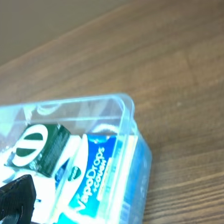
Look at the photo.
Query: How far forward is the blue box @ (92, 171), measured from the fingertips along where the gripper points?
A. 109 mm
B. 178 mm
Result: A
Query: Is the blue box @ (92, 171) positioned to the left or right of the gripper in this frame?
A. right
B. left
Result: B
